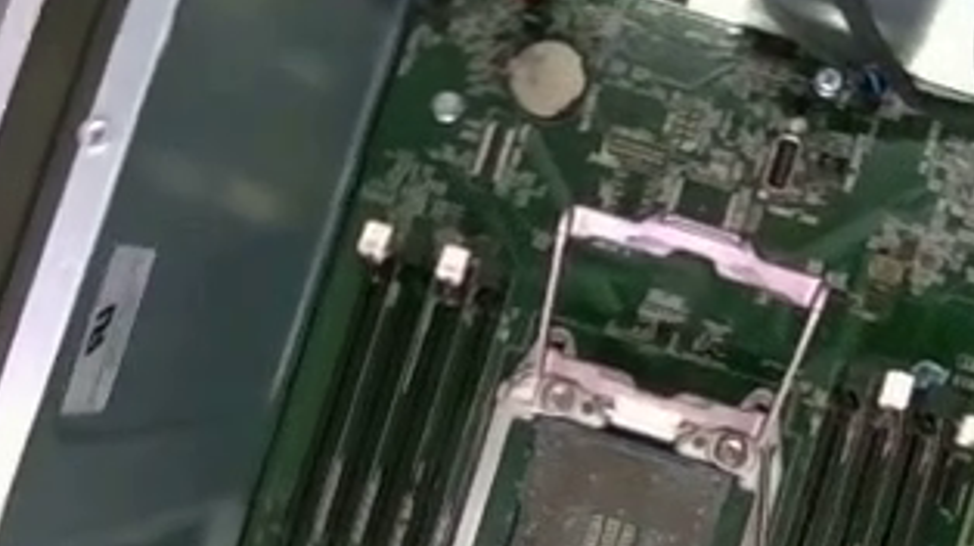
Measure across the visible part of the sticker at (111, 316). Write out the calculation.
Physical span ≈ 3.0 cm
Edge pixels: (81, 413), (134, 247)
Apparent span = √((134 - 81)² + (413 - 247)²) = 174 px
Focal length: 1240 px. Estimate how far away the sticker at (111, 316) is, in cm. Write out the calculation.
Depth = focal length × physical span / apparent span = 1240 × 3.0 / 174 = 21.4 cm
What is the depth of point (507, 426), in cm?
31.8
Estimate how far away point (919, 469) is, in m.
0.312
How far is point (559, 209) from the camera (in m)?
0.325
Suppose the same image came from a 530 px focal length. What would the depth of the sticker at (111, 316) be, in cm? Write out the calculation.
Depth = focal length × physical span / apparent span = 530 × 3.0 / 174 = 9.1 cm
